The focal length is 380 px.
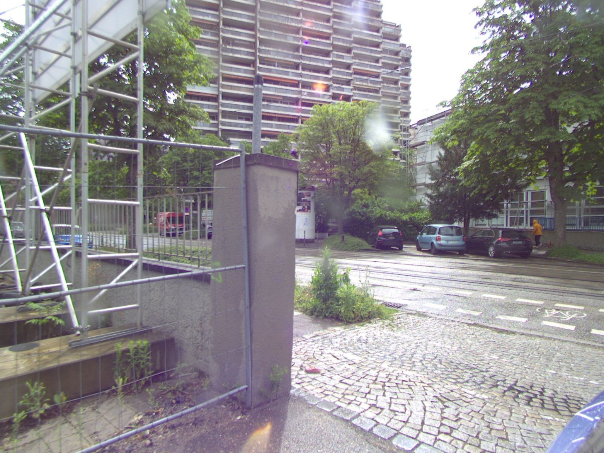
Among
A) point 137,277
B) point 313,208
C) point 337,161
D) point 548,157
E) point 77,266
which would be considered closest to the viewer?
point 137,277

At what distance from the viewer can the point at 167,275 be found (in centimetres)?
404

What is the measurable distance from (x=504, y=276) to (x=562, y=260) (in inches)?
305

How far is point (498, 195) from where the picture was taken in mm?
24890

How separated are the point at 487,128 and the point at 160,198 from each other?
17021mm

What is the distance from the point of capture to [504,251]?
18.6m

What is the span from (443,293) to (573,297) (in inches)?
105

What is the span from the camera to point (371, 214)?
3129 centimetres

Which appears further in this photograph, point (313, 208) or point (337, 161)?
point (313, 208)

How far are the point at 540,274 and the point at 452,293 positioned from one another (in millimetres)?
5060

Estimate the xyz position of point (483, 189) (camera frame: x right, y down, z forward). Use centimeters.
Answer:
(1239, -248, 2707)

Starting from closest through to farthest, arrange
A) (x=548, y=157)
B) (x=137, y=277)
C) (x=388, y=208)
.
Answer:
1. (x=137, y=277)
2. (x=548, y=157)
3. (x=388, y=208)

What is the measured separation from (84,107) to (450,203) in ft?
82.9

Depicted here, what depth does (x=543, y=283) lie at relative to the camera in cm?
1058

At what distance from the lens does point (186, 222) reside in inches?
160

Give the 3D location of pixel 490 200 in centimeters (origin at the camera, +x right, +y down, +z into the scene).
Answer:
(1179, -159, 2479)

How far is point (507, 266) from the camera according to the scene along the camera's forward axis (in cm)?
1458

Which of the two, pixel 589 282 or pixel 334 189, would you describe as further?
pixel 334 189

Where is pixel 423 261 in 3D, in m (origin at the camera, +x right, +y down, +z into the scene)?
(4.98, 1.39, 16.14)

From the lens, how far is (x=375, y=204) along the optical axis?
33517 mm

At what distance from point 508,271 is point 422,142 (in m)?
29.8

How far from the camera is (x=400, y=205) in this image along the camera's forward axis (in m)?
32.2

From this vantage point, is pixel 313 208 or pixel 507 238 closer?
pixel 507 238
